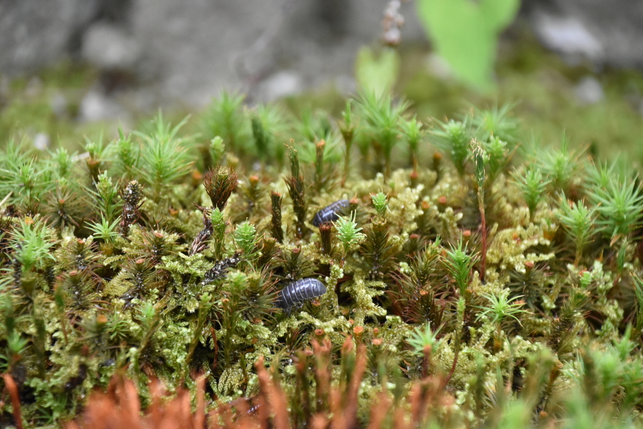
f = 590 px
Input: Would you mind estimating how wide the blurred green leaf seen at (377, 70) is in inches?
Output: 0.6
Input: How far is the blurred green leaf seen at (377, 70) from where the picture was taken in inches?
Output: 7.3
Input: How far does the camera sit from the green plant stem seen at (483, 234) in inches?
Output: 4.5
